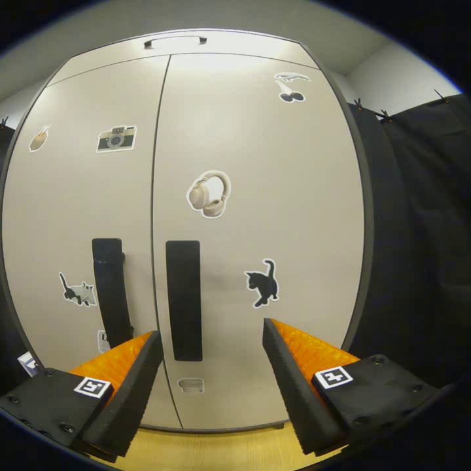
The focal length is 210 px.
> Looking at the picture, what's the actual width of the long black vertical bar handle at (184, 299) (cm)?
Approx. 3.1 centimetres.
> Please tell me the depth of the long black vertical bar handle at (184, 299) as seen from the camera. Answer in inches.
Approx. 7.3 inches.
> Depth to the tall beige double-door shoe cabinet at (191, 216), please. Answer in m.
Approx. 0.219 metres.
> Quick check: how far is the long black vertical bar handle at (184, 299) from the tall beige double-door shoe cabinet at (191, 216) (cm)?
Approx. 9.7 centimetres.
